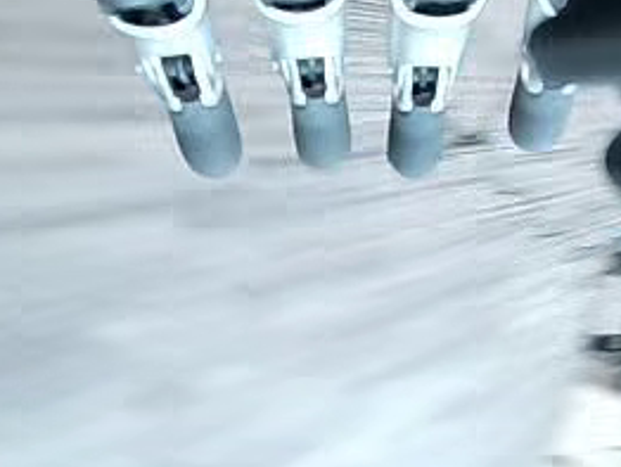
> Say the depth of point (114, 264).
75.0 centimeters
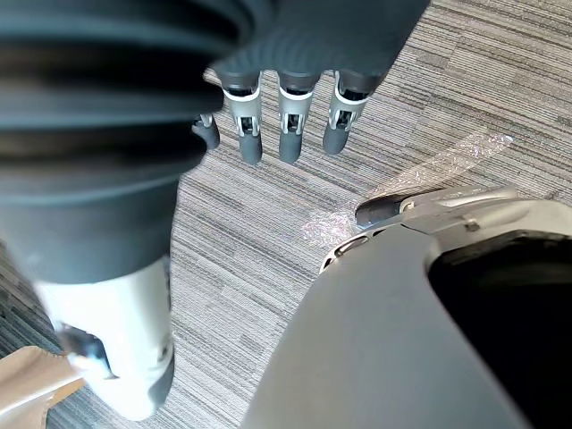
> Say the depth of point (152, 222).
6.5 centimeters
